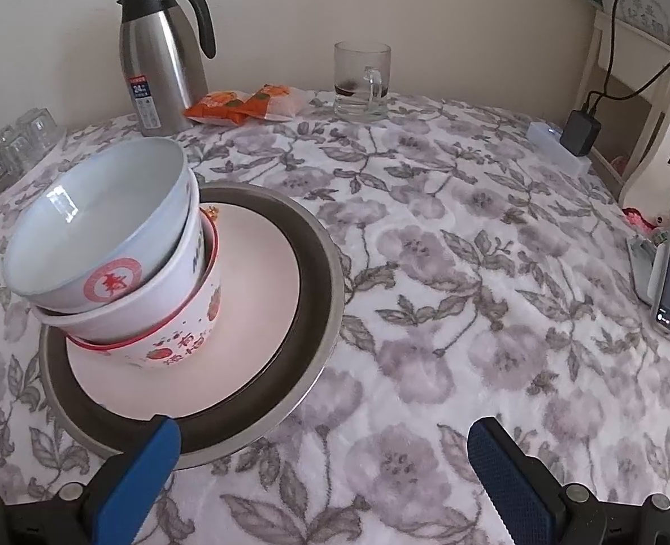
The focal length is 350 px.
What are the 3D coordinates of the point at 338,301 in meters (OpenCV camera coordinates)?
(0.002, 0.018, 0.212)

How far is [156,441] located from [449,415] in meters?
0.20

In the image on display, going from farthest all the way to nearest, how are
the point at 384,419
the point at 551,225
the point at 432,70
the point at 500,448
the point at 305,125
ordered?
the point at 432,70, the point at 305,125, the point at 551,225, the point at 384,419, the point at 500,448

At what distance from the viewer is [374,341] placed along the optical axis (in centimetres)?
26.1

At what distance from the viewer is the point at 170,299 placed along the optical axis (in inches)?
6.01

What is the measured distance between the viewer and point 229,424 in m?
0.16

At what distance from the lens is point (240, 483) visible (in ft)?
0.63

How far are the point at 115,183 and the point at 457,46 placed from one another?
0.61 metres

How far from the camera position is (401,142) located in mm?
444

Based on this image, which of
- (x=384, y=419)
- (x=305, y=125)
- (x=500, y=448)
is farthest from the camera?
(x=305, y=125)

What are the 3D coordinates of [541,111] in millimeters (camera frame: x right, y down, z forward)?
(426, -348, 573)

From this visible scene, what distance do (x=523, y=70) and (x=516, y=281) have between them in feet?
1.64

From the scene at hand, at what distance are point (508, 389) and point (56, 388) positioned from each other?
0.33m

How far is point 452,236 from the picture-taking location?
0.33 meters

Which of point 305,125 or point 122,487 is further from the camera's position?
point 305,125

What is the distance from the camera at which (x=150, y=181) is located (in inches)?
6.87

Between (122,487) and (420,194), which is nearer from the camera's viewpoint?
(122,487)

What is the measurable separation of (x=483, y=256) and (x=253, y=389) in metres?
0.25

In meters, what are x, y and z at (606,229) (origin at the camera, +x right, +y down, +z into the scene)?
(0.364, -0.071, 0.360)

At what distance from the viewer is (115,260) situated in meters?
0.11

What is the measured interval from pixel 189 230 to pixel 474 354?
0.22 meters

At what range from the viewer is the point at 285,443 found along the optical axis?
21.1cm

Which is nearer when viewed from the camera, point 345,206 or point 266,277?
point 266,277
